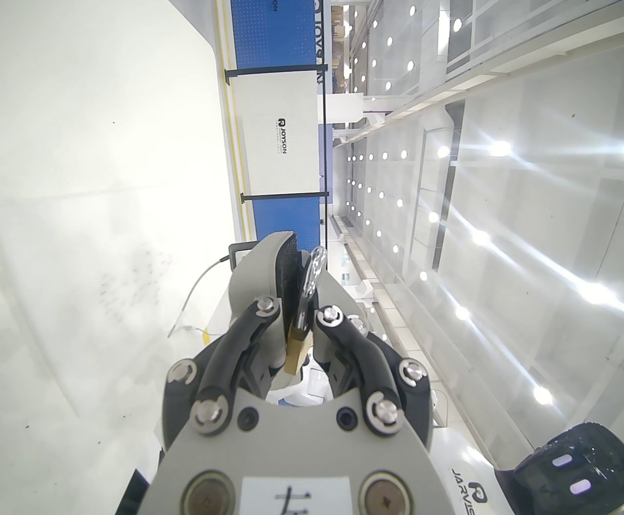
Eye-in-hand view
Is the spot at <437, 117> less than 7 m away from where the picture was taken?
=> yep
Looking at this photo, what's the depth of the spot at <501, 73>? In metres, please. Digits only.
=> 3.02
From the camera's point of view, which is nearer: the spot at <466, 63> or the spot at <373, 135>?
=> spot at <466, 63>
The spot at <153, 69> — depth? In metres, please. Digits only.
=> 0.31
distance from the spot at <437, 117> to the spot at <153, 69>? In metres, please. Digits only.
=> 5.38
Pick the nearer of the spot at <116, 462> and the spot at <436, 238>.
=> spot at <116, 462>
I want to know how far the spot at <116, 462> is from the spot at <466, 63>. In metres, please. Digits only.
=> 5.20
